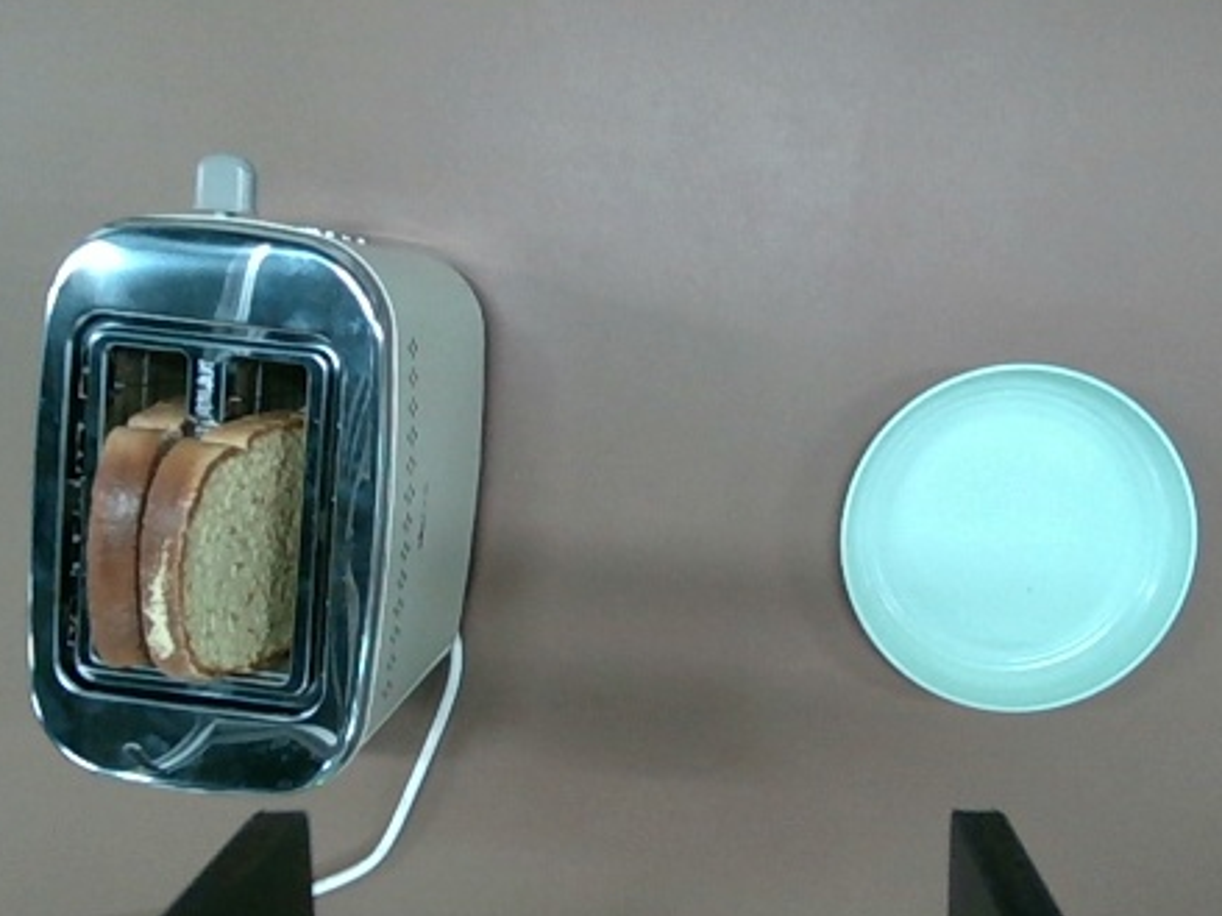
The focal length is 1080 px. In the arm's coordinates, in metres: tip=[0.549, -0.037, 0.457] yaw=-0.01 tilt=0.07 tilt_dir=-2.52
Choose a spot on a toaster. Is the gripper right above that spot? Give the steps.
Toaster: at (221, 313)
Going straight down, the gripper lands at: (728, 425)
Offset right in the image: about -0.205 m
Offset up in the image: about 0.074 m
Image right, in the arm's axes = (cos(yaw), sin(yaw)) = (cos(-0.01), sin(-0.01)) = (1.000, -0.010)
Image up, in the arm's axes = (-sin(yaw), cos(yaw)) = (0.010, 1.000)
Move = offset right * image right + offset up * image up = -0.205 * (1.000, -0.010) + 0.074 * (0.010, 1.000) = (-0.204, 0.076) m
New position = tip + move = (0.549, -0.037) + (-0.204, 0.076) = (0.345, 0.039) m
Distance to move = sqrt((-0.204)^2 + 0.076^2) = 0.218 m
Lined up (within 0.02 m)? 0.218 >= 0.02, so no
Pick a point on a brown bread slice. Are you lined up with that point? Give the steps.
Brown bread slice: at (226, 494)
Going straight down, the gripper lands at: (728, 425)
Offset right in the image: about -0.196 m
Offset up in the image: about 0.002 m
Image right, in the arm's axes = (cos(yaw), sin(yaw)) = (cos(-0.01), sin(-0.01)) = (1.000, -0.010)
Image up, in the arm's axes = (-sin(yaw), cos(yaw)) = (0.010, 1.000)
Move = offset right * image right + offset up * image up = -0.196 * (1.000, -0.010) + 0.002 * (0.010, 1.000) = (-0.196, 0.004) m
New position = tip + move = (0.549, -0.037) + (-0.196, 0.004) = (0.353, -0.033) m
Distance to move = sqrt((-0.196)^2 + 0.004^2) = 0.196 m
Lined up (within 0.02 m)? 0.196 >= 0.02, so no
